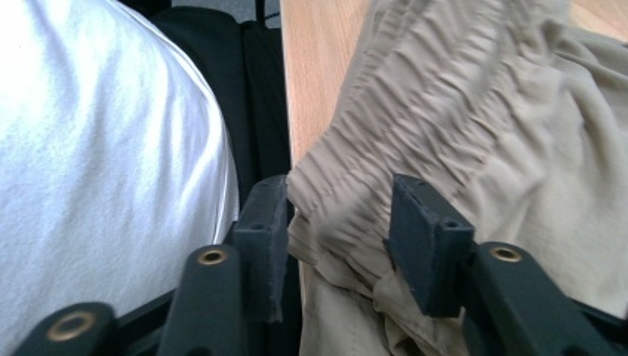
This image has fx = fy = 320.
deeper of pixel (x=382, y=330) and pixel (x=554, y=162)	pixel (x=554, y=162)
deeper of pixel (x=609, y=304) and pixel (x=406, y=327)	pixel (x=609, y=304)
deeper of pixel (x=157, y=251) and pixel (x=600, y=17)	pixel (x=600, y=17)
